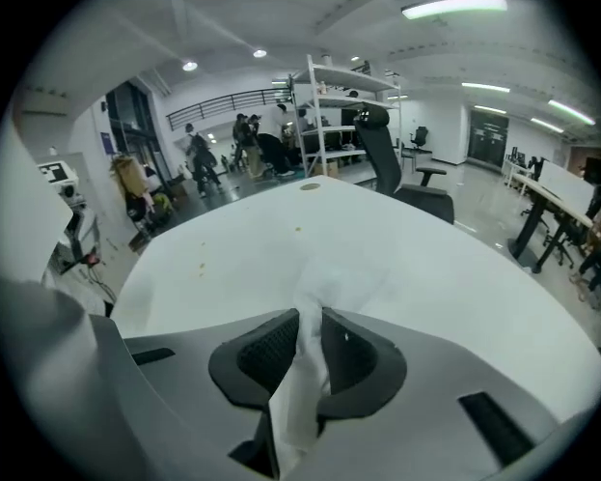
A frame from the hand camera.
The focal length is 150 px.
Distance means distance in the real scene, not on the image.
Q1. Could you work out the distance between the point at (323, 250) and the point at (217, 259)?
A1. 159 mm

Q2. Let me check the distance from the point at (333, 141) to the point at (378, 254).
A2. 3200 mm

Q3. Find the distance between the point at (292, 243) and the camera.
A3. 202 mm

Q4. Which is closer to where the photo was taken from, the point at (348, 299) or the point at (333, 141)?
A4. the point at (348, 299)

